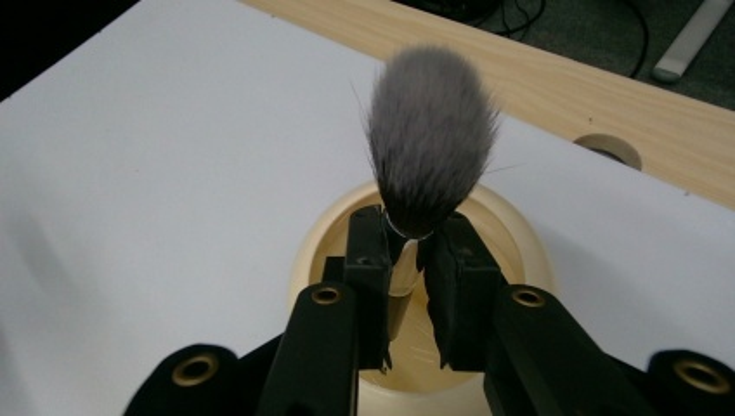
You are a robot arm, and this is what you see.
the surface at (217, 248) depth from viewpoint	11 inches
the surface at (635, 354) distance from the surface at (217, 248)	11 inches
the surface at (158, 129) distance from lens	14 inches
